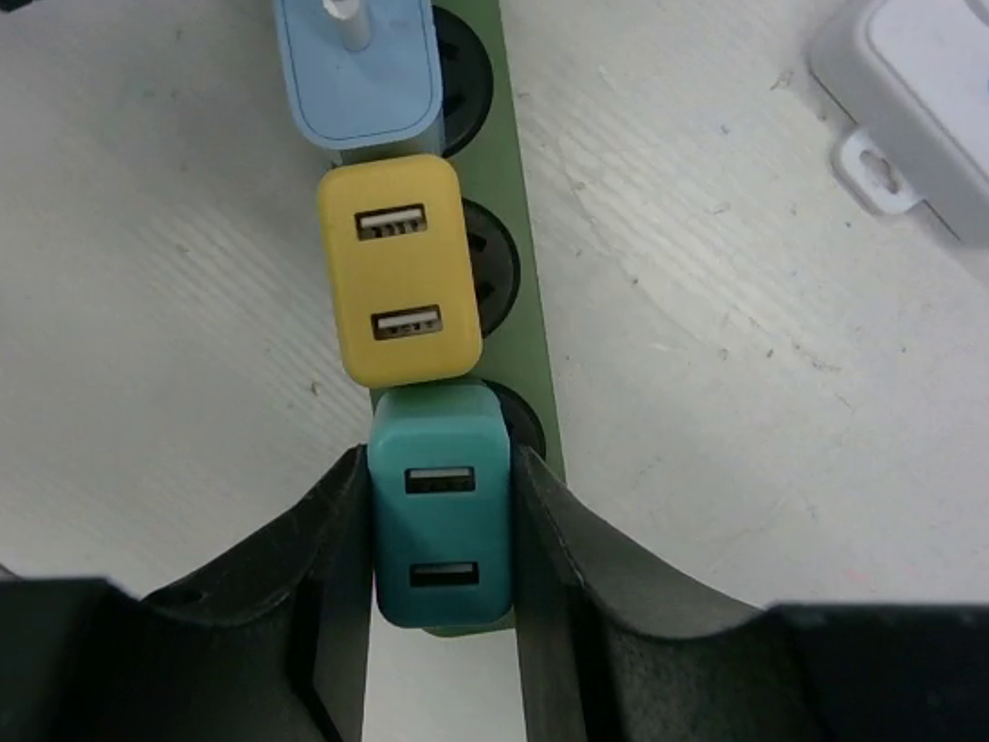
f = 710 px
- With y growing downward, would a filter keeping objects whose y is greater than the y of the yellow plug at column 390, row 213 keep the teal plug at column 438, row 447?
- Yes
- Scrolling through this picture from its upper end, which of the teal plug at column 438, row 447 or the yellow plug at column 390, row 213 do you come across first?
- The yellow plug
